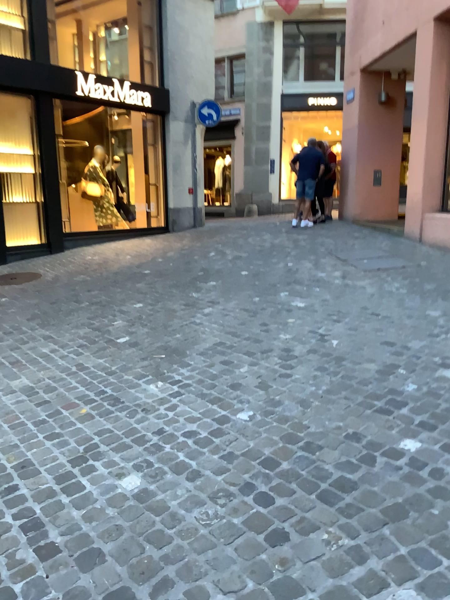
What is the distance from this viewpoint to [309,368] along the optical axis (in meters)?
3.21

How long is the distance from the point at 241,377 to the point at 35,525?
155cm

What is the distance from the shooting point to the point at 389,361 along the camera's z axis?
320cm

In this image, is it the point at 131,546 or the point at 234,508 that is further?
the point at 234,508

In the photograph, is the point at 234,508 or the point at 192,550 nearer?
the point at 192,550

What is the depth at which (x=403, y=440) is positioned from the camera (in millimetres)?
2287

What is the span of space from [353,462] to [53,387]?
2.03m

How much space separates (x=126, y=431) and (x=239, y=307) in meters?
2.38

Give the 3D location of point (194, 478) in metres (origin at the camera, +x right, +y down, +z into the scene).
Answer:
(-0.13, 0.79, 2.14)

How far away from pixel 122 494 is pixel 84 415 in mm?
863

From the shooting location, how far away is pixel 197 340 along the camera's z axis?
397cm

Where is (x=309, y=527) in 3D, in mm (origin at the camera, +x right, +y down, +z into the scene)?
(307, 842, 1796)

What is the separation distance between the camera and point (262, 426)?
254cm

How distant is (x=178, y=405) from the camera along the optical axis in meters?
2.86

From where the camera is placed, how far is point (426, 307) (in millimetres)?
4234

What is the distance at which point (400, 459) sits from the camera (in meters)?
2.15

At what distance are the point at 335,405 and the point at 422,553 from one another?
1.09 m

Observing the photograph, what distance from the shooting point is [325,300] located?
4750 millimetres

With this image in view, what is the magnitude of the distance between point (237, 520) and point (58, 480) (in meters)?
0.85

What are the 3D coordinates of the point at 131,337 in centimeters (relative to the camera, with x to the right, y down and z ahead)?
(-78, 37, 419)
